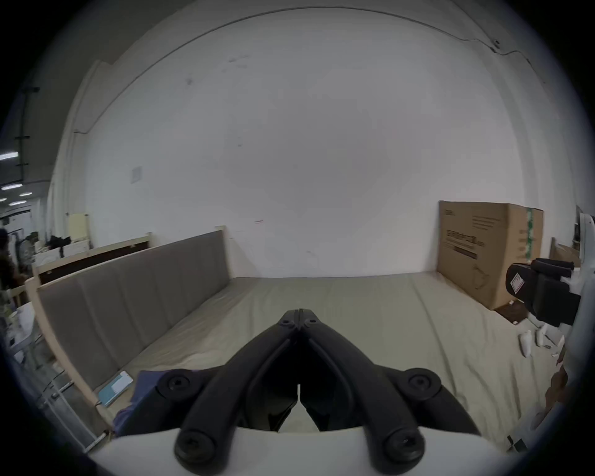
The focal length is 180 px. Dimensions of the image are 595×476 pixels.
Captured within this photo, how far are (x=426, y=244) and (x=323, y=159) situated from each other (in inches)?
35.52

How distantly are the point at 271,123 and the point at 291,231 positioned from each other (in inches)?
29.17

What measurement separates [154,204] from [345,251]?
1661mm

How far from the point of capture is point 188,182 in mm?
1156

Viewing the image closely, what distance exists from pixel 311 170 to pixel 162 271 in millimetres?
969

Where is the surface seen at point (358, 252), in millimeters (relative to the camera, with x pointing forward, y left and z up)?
(1083, -389, -89)

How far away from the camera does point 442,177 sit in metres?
0.90

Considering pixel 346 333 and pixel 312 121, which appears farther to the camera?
pixel 312 121

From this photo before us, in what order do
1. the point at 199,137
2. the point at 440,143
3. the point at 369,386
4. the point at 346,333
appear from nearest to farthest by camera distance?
the point at 369,386, the point at 346,333, the point at 440,143, the point at 199,137

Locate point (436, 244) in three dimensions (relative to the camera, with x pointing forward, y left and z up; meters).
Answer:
(0.992, -0.971, -0.037)

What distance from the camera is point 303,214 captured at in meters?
1.09

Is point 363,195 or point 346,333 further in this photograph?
point 363,195

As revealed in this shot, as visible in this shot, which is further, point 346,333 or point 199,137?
point 199,137

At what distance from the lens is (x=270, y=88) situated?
37.38 inches

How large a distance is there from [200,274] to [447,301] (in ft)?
4.19

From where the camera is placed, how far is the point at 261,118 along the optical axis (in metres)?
1.01

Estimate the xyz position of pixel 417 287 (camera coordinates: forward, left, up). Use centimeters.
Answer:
(82.8, -68.1, -27.4)

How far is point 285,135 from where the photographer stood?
1012mm

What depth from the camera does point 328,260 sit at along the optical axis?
44.06 inches

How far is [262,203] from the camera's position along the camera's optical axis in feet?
3.65

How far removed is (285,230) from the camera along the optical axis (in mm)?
1124

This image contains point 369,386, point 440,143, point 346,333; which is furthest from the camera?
point 440,143

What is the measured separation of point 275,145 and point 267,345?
1170mm
